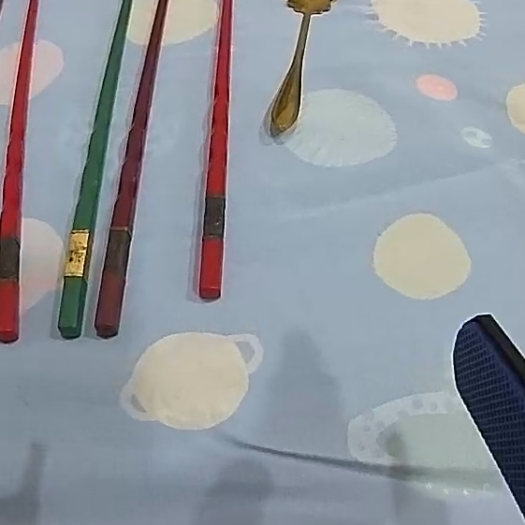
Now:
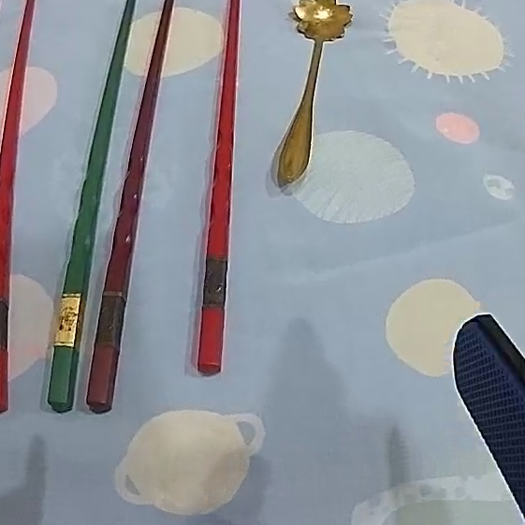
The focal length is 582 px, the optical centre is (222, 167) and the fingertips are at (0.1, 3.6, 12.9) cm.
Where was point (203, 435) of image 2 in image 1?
[205, 355]
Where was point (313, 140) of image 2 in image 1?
[302, 97]
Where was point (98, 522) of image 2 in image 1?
[105, 442]
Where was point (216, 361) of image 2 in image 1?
[216, 286]
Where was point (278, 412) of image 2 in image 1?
[274, 332]
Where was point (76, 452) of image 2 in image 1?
[84, 374]
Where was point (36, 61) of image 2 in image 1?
[43, 35]
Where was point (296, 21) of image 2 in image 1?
out of view
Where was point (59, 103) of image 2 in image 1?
[65, 70]
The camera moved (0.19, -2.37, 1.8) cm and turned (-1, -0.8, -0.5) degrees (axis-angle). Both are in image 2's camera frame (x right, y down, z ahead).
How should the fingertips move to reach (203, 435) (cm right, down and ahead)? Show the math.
In image 1: (205, 355)
Lens distortion: too large to triangulate
Depth by eye ≈ 16.0 cm
Right of the camera ≈ -0.6 cm
Down from the camera ≈ 8.0 cm
Offset = (right, down, depth) − fingertips = (-0.6, 8.0, 16.0) − (0.1, 3.6, 12.9) = (-0.7, 4.4, 3.1) cm
Between the fingers? no
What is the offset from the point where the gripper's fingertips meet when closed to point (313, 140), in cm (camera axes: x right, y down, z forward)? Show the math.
In image 1: (302, 97)
Lens distortion: small
With the camera's turn undone = (302, 97) rotated by (1, 0.8, 0.5) degrees = (311, 87)
Shift in y = 87 − 140 = -53 px
Pixels from centre = 87 − 167 = -80 px
Depth = (focal length × move down − pixels from centre × move ahead) ÷ shift = (582 × (-2.37) − (-80) × 1.8) ÷ (-53) = (-1379.34 − (-144)) ÷ (-53) = -1235.34 ÷ (-53) = 23.3 cm
Right of the camera = (x − centre x) × depth ÷ focal length = (313 − 222) × 23.3 ÷ 582 = 3.6 cm
Down from the camera = (y − centre y) × depth ÷ focal length = (140 − 167) × 23.3 ÷ 582 = -1.1 cm
Offset = (right, down, depth) − fingertips = (3.6, -1.1, 23.3) − (0.1, 3.6, 12.9) = (3.5, -4.7, 10.4) cm
Between the fingers? no
